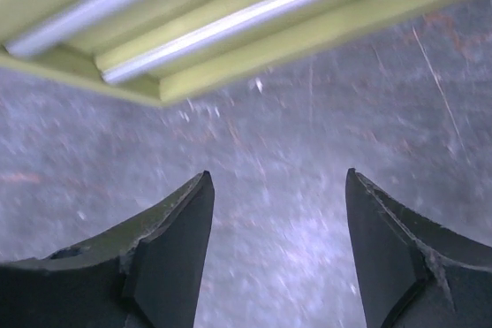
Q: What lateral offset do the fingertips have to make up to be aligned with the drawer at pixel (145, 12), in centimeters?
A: left 8 centimeters
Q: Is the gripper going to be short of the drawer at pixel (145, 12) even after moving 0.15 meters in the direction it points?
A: no
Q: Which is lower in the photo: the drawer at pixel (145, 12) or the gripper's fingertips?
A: the gripper's fingertips
